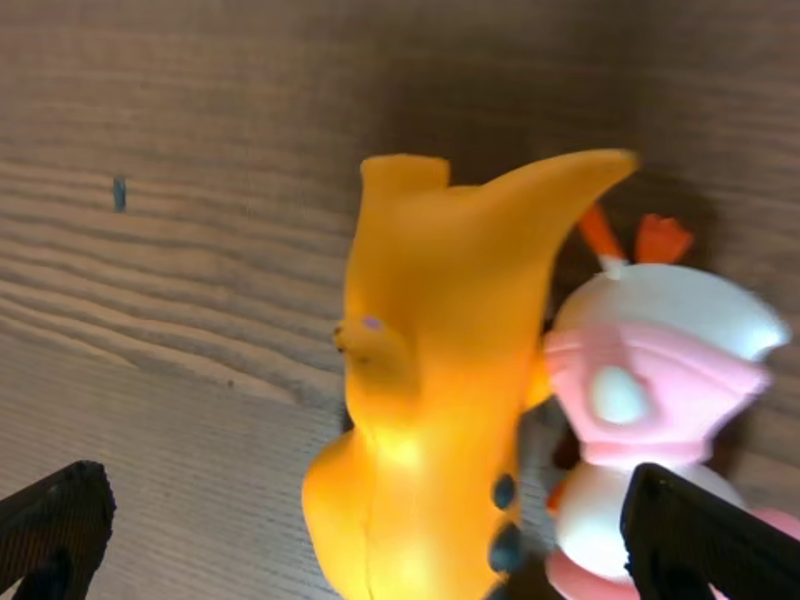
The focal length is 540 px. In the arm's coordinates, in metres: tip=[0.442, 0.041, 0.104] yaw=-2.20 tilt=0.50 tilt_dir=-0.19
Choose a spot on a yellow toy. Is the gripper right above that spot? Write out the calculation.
Yellow toy: at (410, 505)
Going straight down, the gripper lands at: (395, 431)
Error right in the image ≈ 0.004 m
Error up in the image ≈ -0.022 m
Image right, in the arm's axes = (cos(yaw), sin(yaw)) = (cos(-2.20), sin(-2.20)) = (-0.589, -0.808)
Image up, in the arm's axes = (-sin(yaw), cos(yaw)) = (0.808, -0.589)
Move = error right × image right + error up × image up = 0.004 × (-0.589, -0.808) + (-0.022) × (0.808, -0.589) = (-0.020, 0.010) m
Target = tip + move = (0.442, 0.041) + (-0.020, 0.010) = (0.422, 0.051) m
Distance to move = √((-0.020)² + 0.010²) = 0.022 m
Lined up (within 0.02 m)? 0.022 ≥ 0.02, so no
